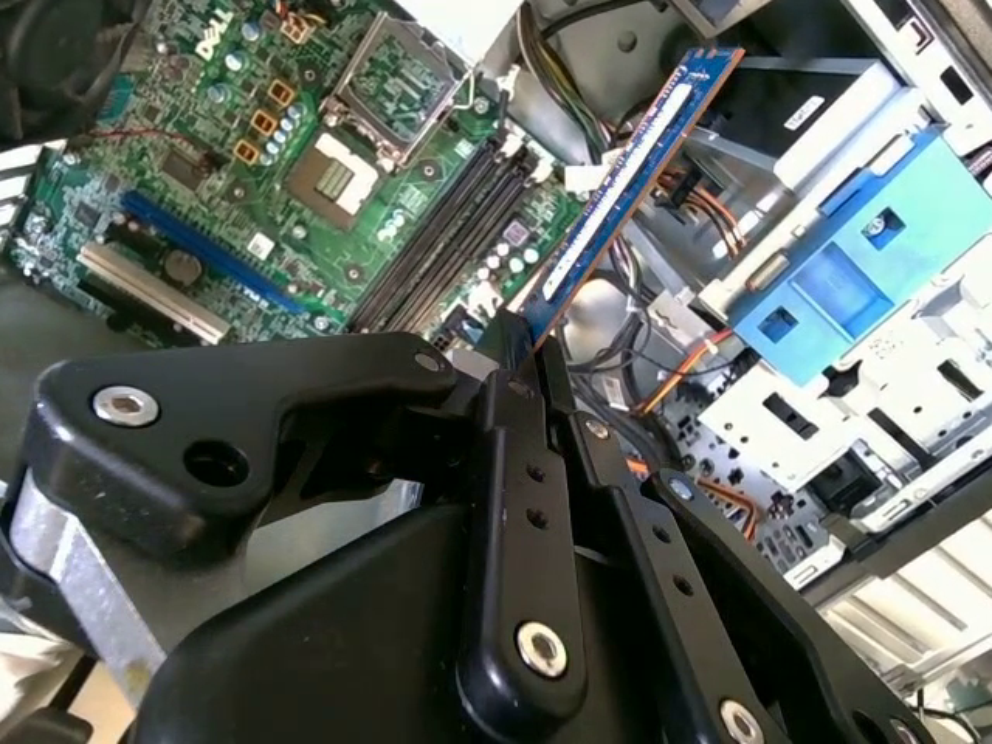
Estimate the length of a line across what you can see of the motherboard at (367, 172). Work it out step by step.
True span ≈ 28.2 cm
Endpoints: (39, 171), (556, 174)
Span in pixels = √((556 - 39)² + (174 - 171)²) = 517 px
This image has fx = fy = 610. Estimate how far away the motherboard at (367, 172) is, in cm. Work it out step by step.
Depth = focal length · true span / span in pixels = 610 · 28.2 / 517 = 33.3 cm
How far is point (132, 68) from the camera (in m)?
0.309
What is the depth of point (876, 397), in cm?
23.2
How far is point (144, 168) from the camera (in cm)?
33.2
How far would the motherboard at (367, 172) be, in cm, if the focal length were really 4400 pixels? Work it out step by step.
Depth = focal length · true span / span in pixels = 4400 · 28.2 / 517 = 240.0 cm
